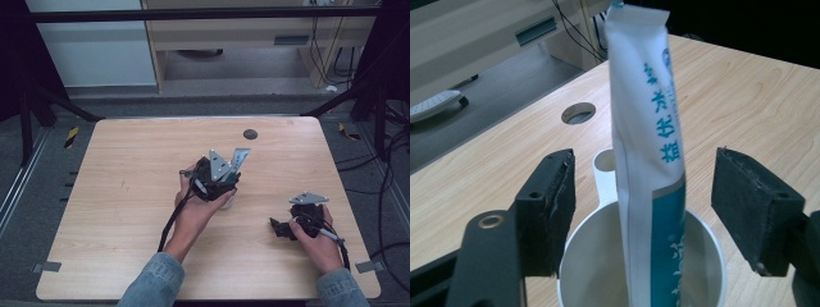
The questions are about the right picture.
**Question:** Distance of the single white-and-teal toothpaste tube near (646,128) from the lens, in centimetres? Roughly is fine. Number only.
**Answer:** 10

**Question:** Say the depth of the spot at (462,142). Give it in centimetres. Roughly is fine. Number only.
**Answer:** 147

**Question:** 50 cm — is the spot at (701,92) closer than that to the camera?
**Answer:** Yep.

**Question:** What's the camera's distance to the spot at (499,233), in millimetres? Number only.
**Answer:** 62

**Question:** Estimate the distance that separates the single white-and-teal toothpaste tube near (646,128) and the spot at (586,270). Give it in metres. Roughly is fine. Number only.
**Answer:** 0.09

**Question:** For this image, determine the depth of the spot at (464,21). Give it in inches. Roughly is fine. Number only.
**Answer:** 45

